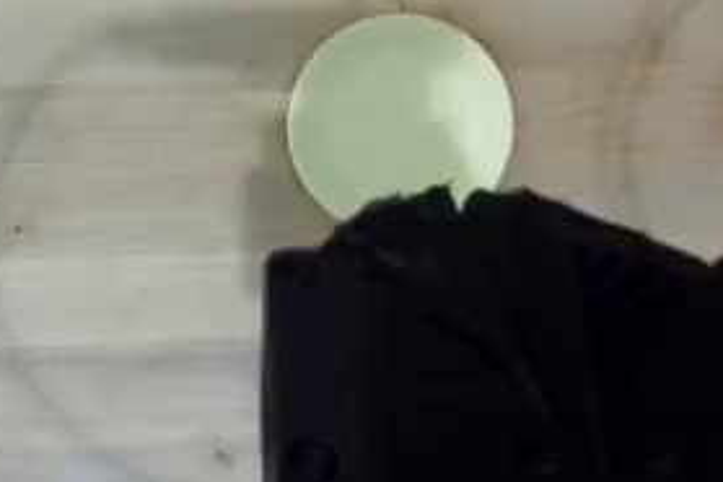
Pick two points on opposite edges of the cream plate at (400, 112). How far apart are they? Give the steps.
Actual span ≈ 11.6 cm
Edge pixels: (287, 130), (509, 93)
Apparent span = √((509 - 287)² + (130 - 93)²) = 225 px
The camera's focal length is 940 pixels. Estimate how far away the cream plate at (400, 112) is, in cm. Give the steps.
Distance from the camera = focal length × actual span / apparent span = 940 × 11.6 / 225 = 48.5 cm
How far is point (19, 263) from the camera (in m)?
0.497
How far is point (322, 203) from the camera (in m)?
0.492
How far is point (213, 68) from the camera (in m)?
0.492
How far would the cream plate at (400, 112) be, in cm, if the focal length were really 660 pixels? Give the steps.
Distance from the camera = focal length × actual span / apparent span = 660 × 11.6 / 225 = 34.0 cm
